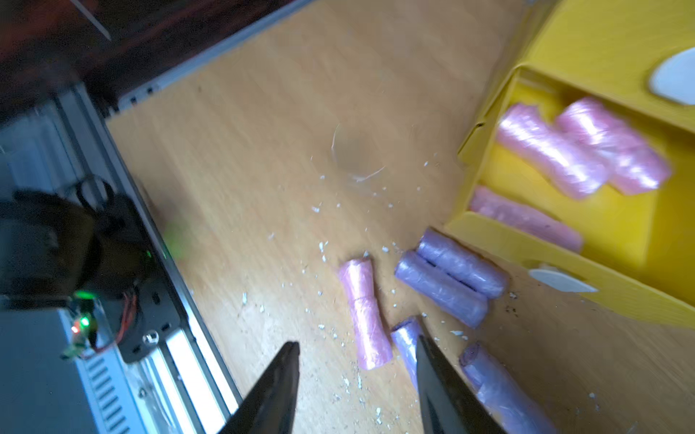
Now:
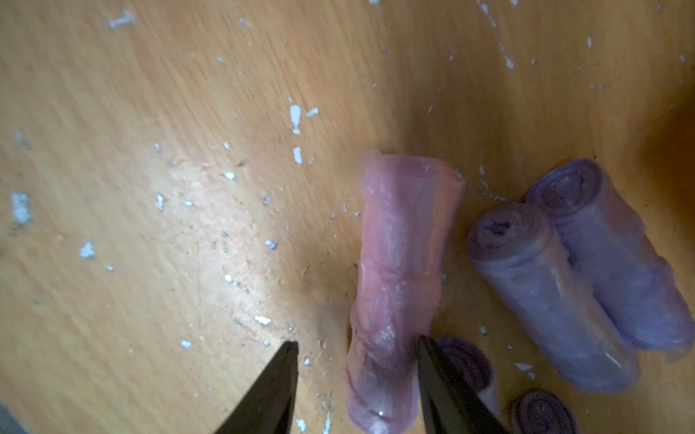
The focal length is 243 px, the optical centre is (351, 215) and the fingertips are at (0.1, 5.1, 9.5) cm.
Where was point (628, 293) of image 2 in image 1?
[462, 271]
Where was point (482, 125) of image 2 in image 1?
[387, 228]
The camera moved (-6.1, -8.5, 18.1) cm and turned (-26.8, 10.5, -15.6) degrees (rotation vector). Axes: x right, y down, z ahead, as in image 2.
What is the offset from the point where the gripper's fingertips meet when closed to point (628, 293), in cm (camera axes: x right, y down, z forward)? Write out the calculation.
In image 1: (462, 271)
Lens distortion: small
Without the rotation = (462, 271) rotated by (26.8, -10.5, 15.6) degrees = (408, 177)
Shift in x = 408 - 628 = -220 px
Pixels from centre = 408 - 351 = 57 px
Depth = (focal length * move right - pixels from centre * move ahead) / shift = (243 * (-6.1) - 57 * 18.1) / (-220) = (-1482.3 - 1031.7) / (-220) = -2514 / (-220) = 11.4 cm
Right of the camera: about 13.0 cm
Down from the camera: about 3.5 cm
From the fingertips = (right, down, depth) - fingertips = (13.0, 3.5, 11.4) - (0.1, 5.1, 9.5) = (12.9, -1.6, 1.9) cm
Between the fingers? no
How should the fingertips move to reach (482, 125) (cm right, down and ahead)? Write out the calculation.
In image 1: (387, 228)
Lens distortion: small
Without the rotation = (387, 228) rotated by (26.8, -10.5, 15.6) degrees = (354, 114)
Shift in x = 354 - 482 = -128 px
Pixels from centre = 354 - 351 = 3 px
Depth = (focal length * move right - pixels from centre * move ahead) / shift = (243 * (-6.1) - 3 * 18.1) / (-128) = (-1482.3 - 54.3) / (-128) = -1536.6 / (-128) = 12.0 cm
Right of the camera: about 6.4 cm
Down from the camera: about -4.1 cm
From the fingertips = (right, down, depth) - fingertips = (6.4, -4.1, 12.0) - (0.1, 5.1, 9.5) = (6.3, -9.2, 2.5) cm
Between the fingers? no
